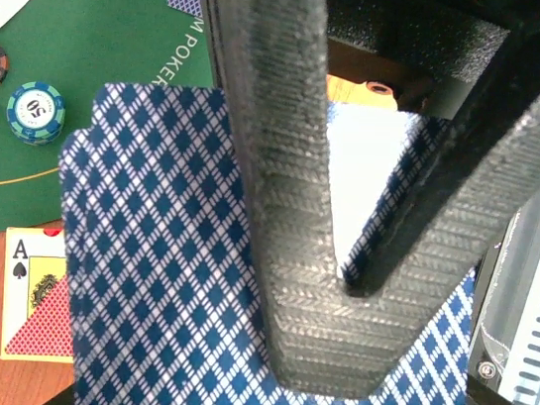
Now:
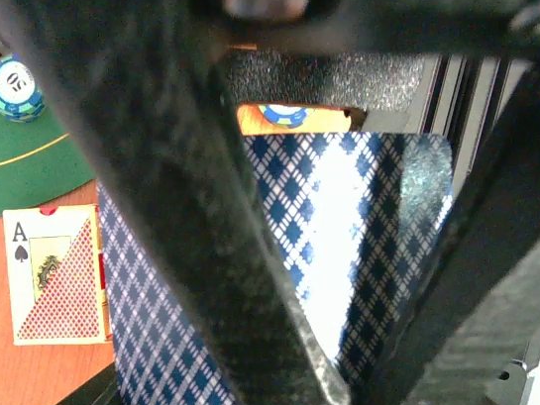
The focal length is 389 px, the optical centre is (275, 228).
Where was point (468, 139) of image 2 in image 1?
hidden
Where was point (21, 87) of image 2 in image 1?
[40, 114]
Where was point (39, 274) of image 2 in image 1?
[34, 292]
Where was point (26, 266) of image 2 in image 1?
[23, 283]
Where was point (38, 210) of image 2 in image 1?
[41, 230]
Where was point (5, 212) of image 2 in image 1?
[9, 229]
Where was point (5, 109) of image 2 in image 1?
[21, 132]
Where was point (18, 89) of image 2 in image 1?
[37, 115]
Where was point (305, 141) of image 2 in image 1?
moved
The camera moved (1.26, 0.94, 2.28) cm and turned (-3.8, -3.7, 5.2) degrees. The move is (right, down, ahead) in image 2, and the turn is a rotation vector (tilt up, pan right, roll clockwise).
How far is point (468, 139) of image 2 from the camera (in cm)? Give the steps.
Same point in image 1: hidden, so can't triangulate
Depth ≈ 26.0 cm
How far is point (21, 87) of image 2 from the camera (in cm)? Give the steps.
Same point in image 1: (40, 114)
Lens distortion: small
Without the rotation = (40, 114) rotated by (3.8, 3.7, -5.2) degrees = (59, 111)
Shift in x = 59 - 21 = 38 px
Pixels from centre = 59 - 275 = -216 px
Depth = (focal length · move right - pixels from centre · move ahead) / shift = (389 · 1.26 - (-216) · 2.28) / 38 = (490.14 - (-492.48)) / 38 = 982.62 / 38 = 25.9 cm
